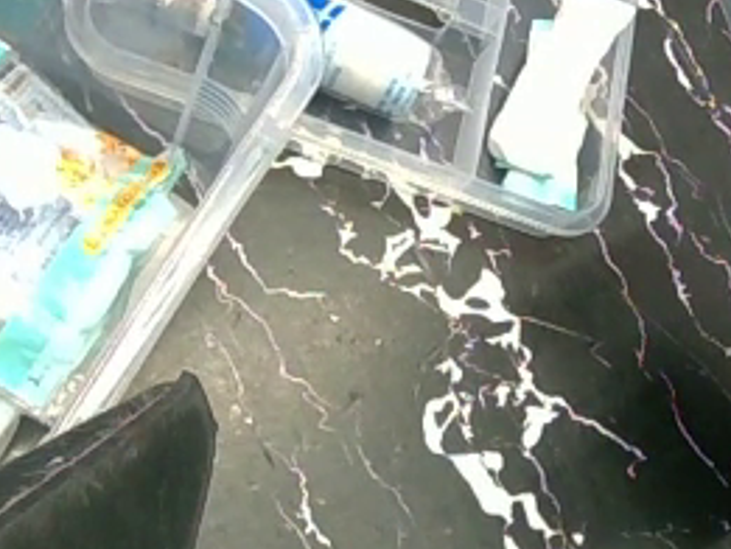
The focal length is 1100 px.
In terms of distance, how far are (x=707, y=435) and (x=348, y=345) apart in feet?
0.495

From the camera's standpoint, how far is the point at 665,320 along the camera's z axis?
43.7 centimetres

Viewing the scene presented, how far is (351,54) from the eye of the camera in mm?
400

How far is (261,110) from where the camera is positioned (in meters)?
0.280

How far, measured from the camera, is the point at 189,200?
1.270ft

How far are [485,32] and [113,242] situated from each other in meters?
0.194

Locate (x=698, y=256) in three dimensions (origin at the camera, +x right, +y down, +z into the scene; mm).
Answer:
(142, -8, 452)

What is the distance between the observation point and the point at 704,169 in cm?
46.8

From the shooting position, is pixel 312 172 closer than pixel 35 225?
No

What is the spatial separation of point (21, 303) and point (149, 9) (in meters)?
0.091

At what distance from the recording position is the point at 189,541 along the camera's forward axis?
147 mm

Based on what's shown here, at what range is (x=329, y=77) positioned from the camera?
40.7 cm

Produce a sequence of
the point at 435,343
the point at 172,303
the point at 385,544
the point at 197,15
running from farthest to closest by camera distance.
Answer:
the point at 435,343 → the point at 385,544 → the point at 197,15 → the point at 172,303

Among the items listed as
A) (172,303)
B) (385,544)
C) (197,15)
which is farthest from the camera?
(385,544)

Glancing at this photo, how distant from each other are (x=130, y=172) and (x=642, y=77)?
239 millimetres

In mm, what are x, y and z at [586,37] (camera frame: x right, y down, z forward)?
(91, -97, 444)

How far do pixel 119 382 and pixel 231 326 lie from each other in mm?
120

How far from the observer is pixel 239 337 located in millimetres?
383

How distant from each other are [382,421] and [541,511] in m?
0.068

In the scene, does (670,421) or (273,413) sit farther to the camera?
(670,421)

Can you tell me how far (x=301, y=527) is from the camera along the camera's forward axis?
36.9 cm

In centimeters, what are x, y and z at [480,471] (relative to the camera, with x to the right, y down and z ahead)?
(4.2, 7.1, 39.3)

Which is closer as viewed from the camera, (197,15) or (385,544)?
(197,15)
